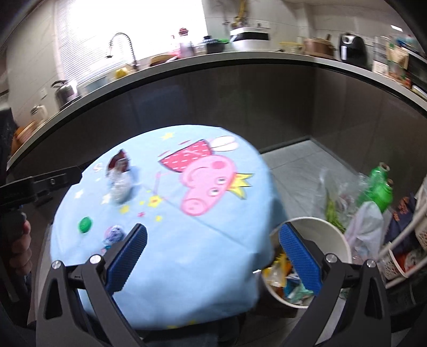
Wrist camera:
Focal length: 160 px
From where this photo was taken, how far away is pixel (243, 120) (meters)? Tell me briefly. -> It's 1.049 metres away.
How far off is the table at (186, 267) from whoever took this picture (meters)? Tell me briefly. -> I'd estimate 0.186 metres.
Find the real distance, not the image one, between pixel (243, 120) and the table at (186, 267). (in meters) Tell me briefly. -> Best guess: 1.026 metres.
